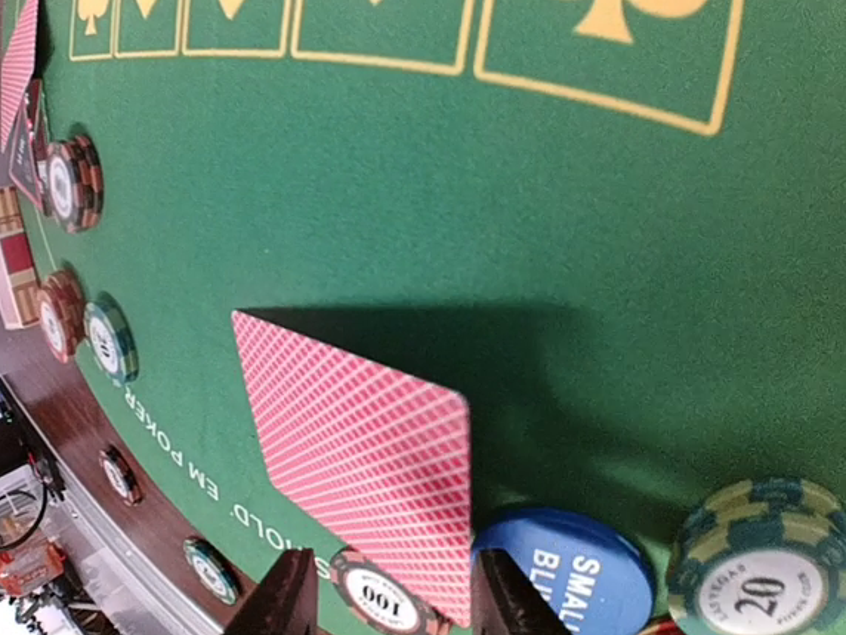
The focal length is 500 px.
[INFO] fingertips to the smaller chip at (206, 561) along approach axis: 9.1 cm.
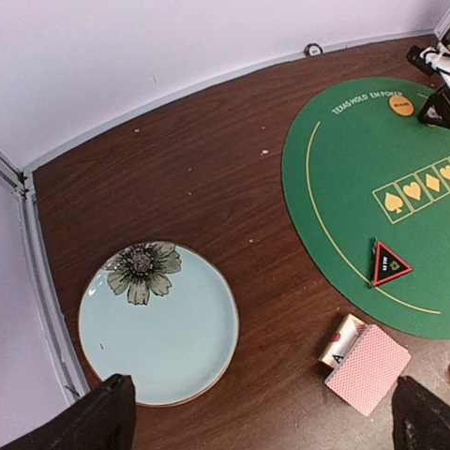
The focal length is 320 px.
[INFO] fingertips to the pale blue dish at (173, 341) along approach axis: 20.1 cm.
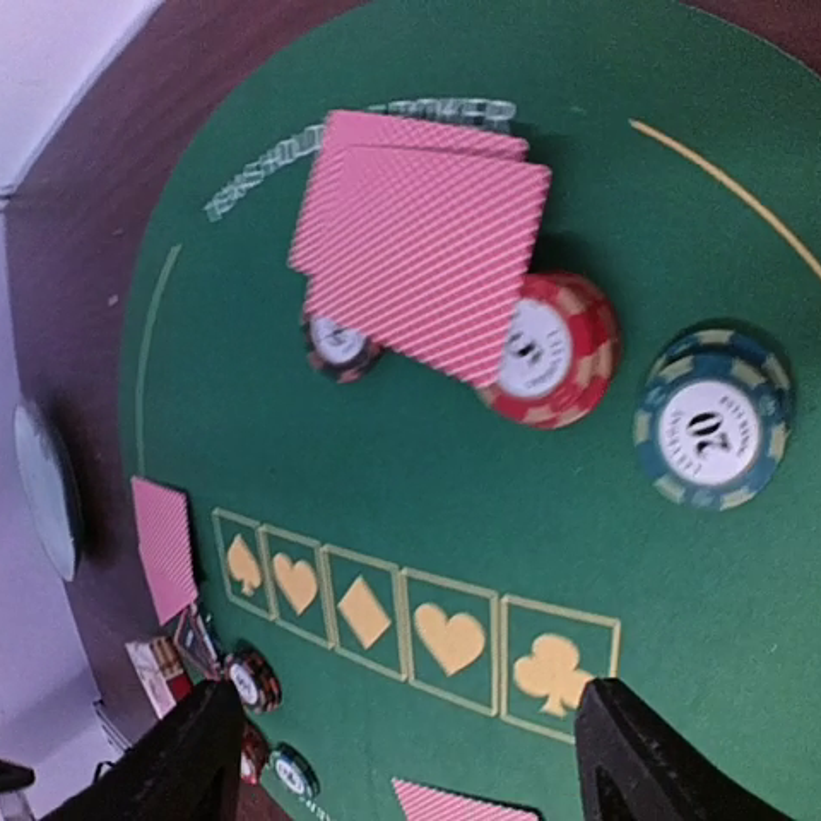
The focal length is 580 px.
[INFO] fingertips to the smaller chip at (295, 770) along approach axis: 12.6 cm.
